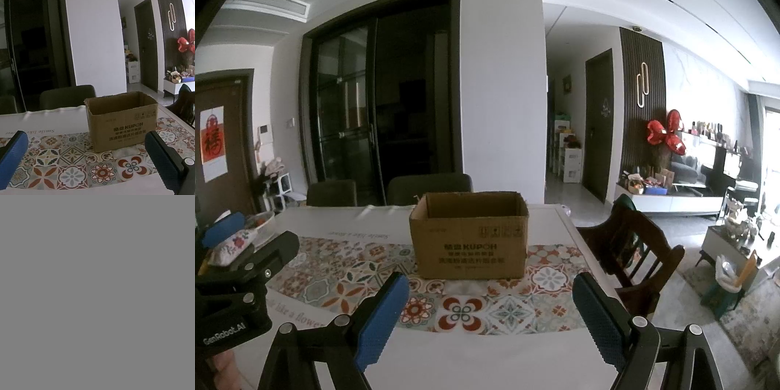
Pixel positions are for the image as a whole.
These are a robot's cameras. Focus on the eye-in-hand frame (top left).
### If you measured straight from the open brown cardboard box @ (122, 119) to the surface at (3, 99) with a ruler, what would you get?
0.846 meters.

### Could you estimate how far the open brown cardboard box @ (122, 119) is from the camera?
0.430 meters.

### Find which of the surface at (3, 99) and the patterned tablecloth @ (65, 163) lies farther from the camera.
The surface at (3, 99).

### So how far away from us is the surface at (179, 127) in this picture?
0.533 meters.

### Does the gap between the lens and the surface at (63, 124) exceed 1 meter? Write 1 for yes and 0 for no.
0

### Any idea how far the surface at (63, 124) is from the patterned tablecloth @ (65, 163)?
0.273 meters.

### Identify the one closer to the camera: the surface at (172, 70) or the surface at (63, 35).
The surface at (63, 35).

### Depth estimate for the surface at (133, 38), please.
3.723 meters.

